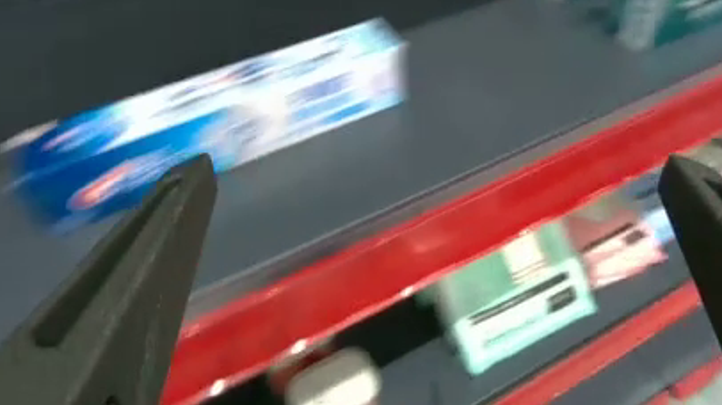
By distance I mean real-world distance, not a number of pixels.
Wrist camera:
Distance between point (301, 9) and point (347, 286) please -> 9.8 inches
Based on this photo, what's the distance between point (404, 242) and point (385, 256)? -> 0.5 inches
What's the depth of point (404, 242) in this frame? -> 12.2 inches
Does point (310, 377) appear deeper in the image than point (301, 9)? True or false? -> true
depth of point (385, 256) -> 12.1 inches
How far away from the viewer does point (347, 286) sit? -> 12.1 inches
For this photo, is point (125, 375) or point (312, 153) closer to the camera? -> point (125, 375)
